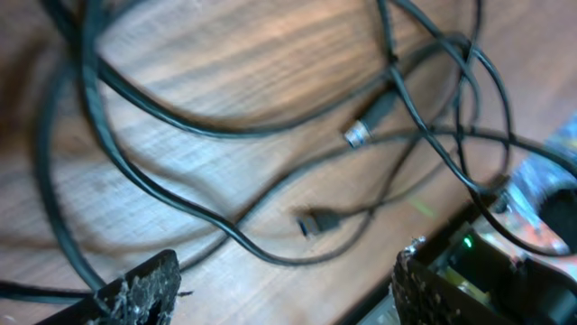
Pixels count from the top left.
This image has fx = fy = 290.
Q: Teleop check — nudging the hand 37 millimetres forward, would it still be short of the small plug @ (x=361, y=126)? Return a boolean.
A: True
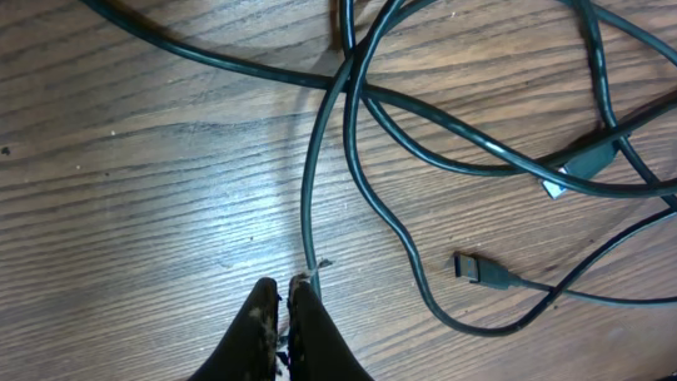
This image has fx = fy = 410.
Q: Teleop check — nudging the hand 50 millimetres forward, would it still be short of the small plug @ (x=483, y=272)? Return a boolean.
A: True
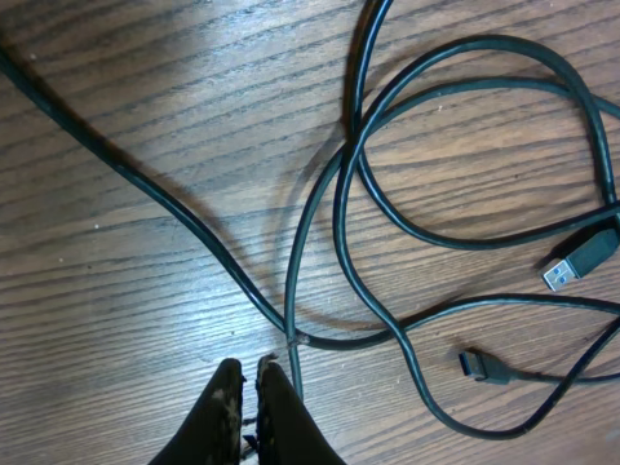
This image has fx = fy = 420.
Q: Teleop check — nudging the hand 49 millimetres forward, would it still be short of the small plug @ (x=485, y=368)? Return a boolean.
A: True
